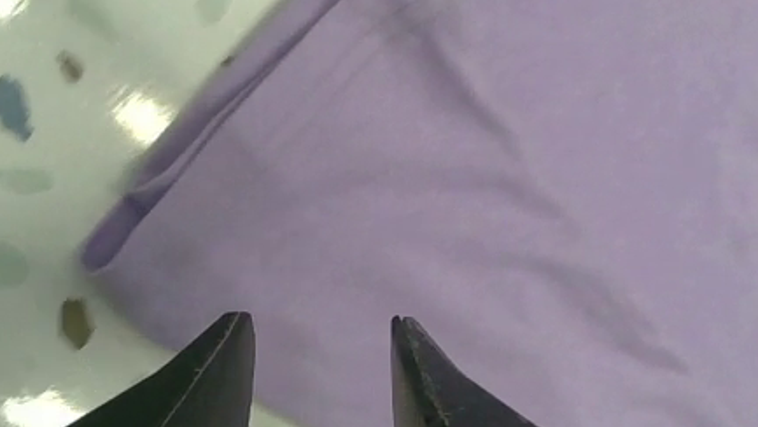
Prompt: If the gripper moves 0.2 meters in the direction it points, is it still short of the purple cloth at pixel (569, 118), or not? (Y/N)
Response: N

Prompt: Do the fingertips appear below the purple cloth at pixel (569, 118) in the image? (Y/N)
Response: Y

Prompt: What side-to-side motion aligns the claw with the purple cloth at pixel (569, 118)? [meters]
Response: 0.090 meters right

